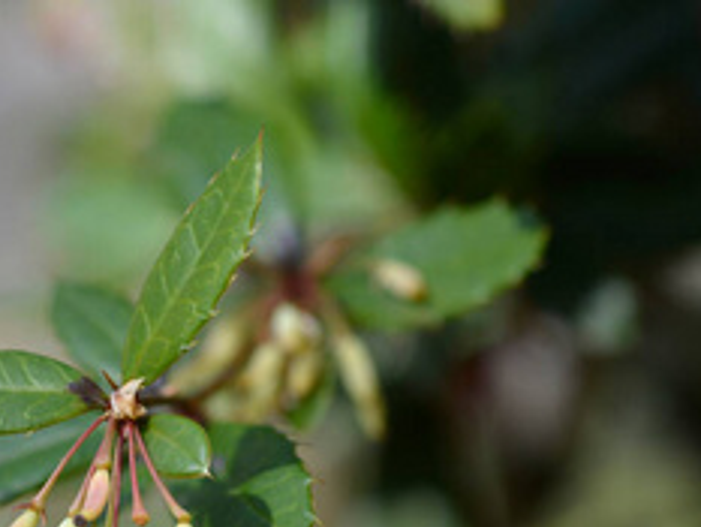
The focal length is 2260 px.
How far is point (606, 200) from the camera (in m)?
0.30
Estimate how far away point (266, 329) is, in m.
0.27
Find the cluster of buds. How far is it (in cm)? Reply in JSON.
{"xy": [106, 513], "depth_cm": 22.4}
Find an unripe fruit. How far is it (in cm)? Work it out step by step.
Position in the image: (362, 383)
Endpoints: (344, 332), (380, 438)
Size in pixels = sqrt((380 - 344)^2 + (438 - 332)^2) = 112 px
Physical size: about 1.3 cm
Depth = focal length * physical size / size in pixels = 2260 * 1.3 / 112 = 26.2 cm
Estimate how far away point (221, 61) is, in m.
0.32
